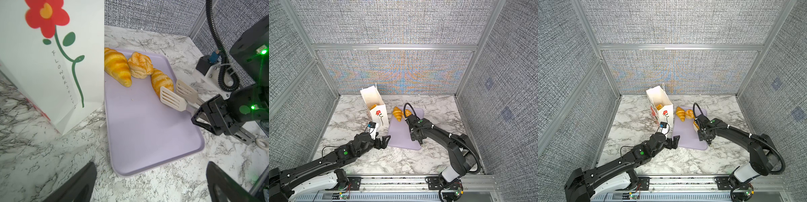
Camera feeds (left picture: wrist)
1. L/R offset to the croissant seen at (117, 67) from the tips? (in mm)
Left: 89 millimeters
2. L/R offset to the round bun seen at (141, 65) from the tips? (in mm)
Left: 24 millimeters
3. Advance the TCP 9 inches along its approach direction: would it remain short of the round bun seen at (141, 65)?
Yes
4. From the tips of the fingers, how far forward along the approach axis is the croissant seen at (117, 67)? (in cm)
27.2 centimeters
